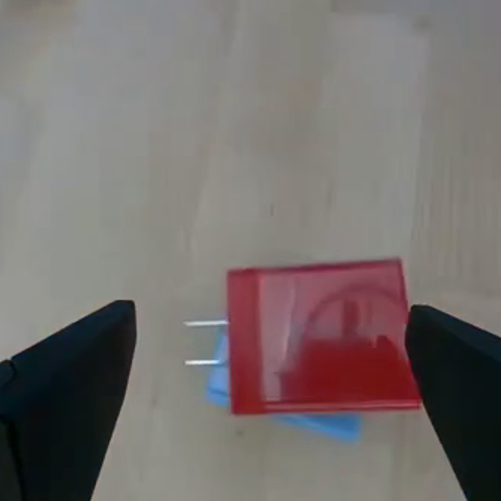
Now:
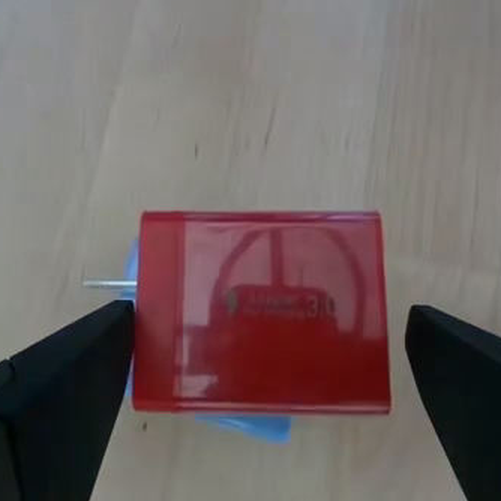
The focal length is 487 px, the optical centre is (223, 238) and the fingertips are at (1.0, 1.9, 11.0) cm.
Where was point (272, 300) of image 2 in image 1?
[327, 328]
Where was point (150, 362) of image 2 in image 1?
[240, 377]
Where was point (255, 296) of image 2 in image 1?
[314, 326]
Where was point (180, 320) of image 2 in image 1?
[260, 346]
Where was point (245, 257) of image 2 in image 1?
[304, 298]
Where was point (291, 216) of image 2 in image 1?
[335, 266]
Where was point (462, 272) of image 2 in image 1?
out of view
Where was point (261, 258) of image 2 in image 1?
[316, 298]
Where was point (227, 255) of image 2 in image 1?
[291, 297]
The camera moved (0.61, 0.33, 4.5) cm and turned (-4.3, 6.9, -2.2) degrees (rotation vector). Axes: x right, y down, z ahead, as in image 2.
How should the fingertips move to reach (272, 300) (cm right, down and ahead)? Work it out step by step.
Same point in image 1: (327, 328)
Lens distortion: small
With the camera's turn undone = (327, 328) rotated by (4.3, -6.9, 2.2) degrees = (263, 292)
Parallax in x = 263 - 272 = -9 px, too small to triangulate
Depth by eye ≈ 10.5 cm
Right of the camera = (x - centre x) · depth / focal length = (272 - 223) · 10.5 / 487 = 1.1 cm
Down from the camera = (y - centre y) · depth / focal length = (300 - 238) · 10.5 / 487 = 1.3 cm
Offset = (right, down, depth) - fingertips = (1.1, 1.3, 10.5) - (1.0, 1.9, 11.0) = (0.1, -0.6, -0.5) cm
Between the fingers? yes
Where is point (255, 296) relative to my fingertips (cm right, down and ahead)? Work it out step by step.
Same point in image 1: (314, 326)
Lens distortion: small
With the camera's turn undone = (314, 326) rotated by (4.3, -6.9, 2.2) degrees = (251, 290)
Parallax in y = 290 - 296 = -6 px, too small to triangulate
Depth by eye ≈ 10.6 cm
Right of the camera = (x - centre x) · depth / focal length = (255 - 223) · 10.6 / 487 = 0.7 cm
Down from the camera = (y - centre y) · depth / focal length = (296 - 238) · 10.6 / 487 = 1.3 cm
Offset = (right, down, depth) - fingertips = (0.7, 1.3, 10.6) - (1.0, 1.9, 11.0) = (-0.3, -0.6, -0.4) cm
Between the fingers? yes
